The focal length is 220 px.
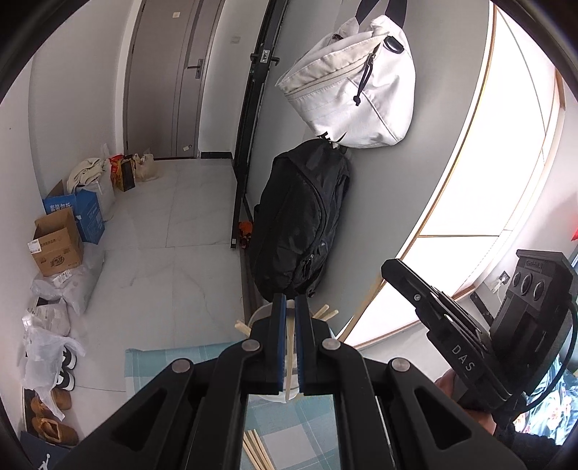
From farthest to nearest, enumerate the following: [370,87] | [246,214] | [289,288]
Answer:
[246,214] → [289,288] → [370,87]

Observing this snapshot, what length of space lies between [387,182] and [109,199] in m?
1.595

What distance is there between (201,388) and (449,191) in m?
0.436

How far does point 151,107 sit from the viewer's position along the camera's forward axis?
1.674 m

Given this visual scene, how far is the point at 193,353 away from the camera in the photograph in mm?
365

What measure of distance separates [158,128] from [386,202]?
93.37 inches

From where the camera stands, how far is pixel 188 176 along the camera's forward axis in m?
1.824

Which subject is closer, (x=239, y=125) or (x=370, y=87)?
(x=370, y=87)

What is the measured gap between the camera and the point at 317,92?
0.939 feet

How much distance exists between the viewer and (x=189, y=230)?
1.272m

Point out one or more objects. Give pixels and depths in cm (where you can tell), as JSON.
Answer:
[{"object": "black backpack", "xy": [299, 216], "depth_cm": 46.9}, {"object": "white utensil holder", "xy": [260, 313]}, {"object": "single pale wooden chopstick", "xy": [289, 366]}, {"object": "hanging white bag", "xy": [354, 90], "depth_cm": 27.1}, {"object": "blue-and-white checked cloth", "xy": [162, 358], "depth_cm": 33.3}]

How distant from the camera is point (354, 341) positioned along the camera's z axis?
0.702 metres

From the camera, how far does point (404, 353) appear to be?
926mm

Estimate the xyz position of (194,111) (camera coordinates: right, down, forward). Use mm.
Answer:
(-961, -1274, 1890)

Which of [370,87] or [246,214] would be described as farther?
[246,214]

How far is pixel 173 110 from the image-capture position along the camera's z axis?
1795 millimetres

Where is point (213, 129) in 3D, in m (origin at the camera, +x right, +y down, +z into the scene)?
(-0.789, -1.128, 2.086)

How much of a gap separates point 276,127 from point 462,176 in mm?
864
